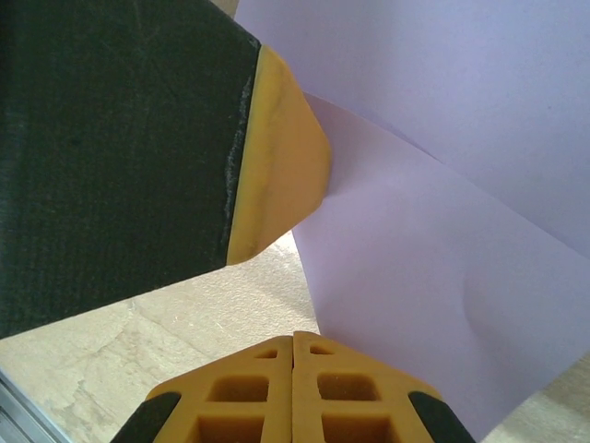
**Along the viewing direction, how far away is the point at [324, 343] (inches)? Leave out the unit.**
3.3

**Looking at this photo, what's the depth of the point at [573, 253] (inches)? Leave out the unit.**
2.8

**What's the z-distance of the point at [332, 200] from the camera (inches)? Leave out the unit.**
3.8

